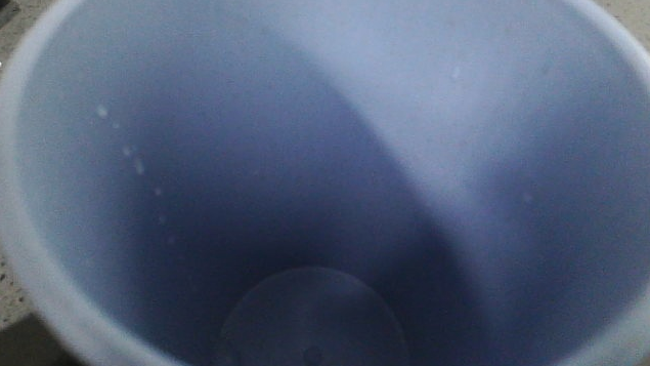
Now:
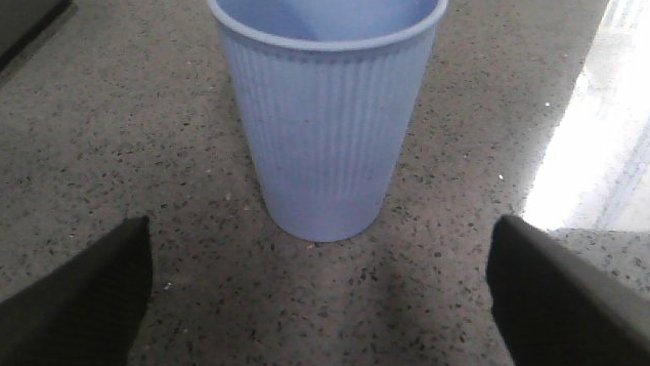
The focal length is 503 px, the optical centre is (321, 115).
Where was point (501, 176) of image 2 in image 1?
hidden
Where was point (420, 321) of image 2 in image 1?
out of view
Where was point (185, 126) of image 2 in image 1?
hidden
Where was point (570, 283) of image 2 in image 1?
on the gripper
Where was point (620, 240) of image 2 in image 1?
out of view
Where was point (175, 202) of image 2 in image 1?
hidden
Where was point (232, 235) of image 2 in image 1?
out of view
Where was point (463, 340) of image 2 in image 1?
out of view
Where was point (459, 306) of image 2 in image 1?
out of view
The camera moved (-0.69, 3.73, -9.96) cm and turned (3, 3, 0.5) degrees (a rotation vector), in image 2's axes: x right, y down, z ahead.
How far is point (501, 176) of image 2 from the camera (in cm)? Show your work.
Match in image 1: hidden, so can't triangulate
Estimated depth ≈ 25.6 cm
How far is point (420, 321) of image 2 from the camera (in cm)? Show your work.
Match in image 1: out of view, so can't triangulate
Estimated depth ≈ 19.4 cm
